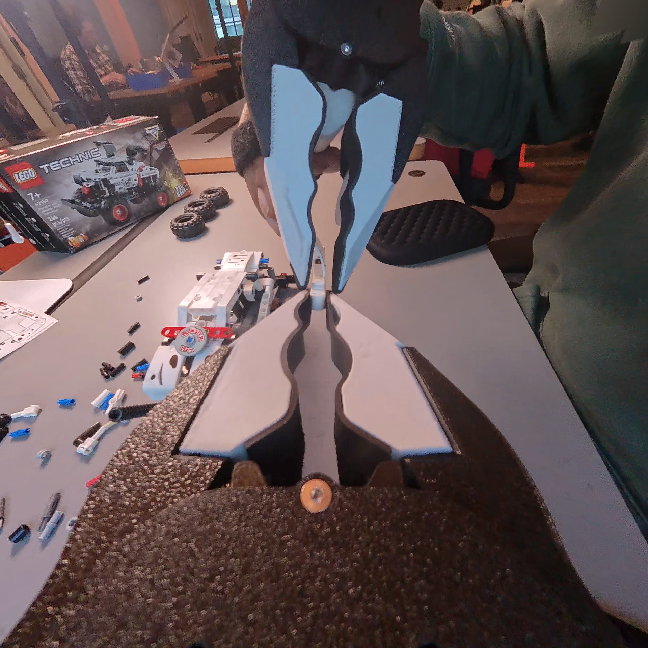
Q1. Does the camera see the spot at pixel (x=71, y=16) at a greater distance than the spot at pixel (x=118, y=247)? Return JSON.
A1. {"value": true}

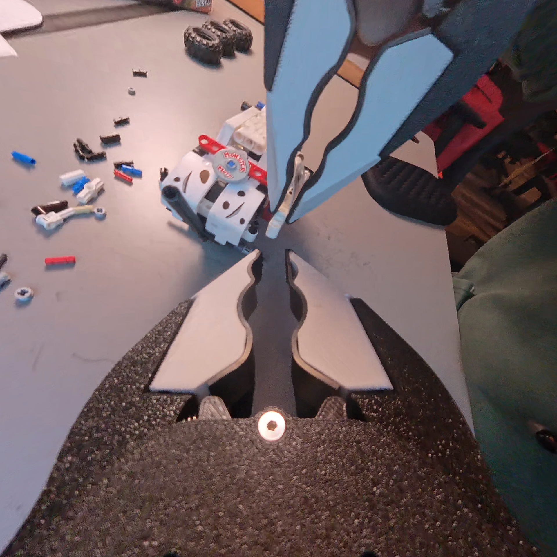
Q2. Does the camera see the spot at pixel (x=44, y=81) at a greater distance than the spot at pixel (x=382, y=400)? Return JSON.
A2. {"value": true}

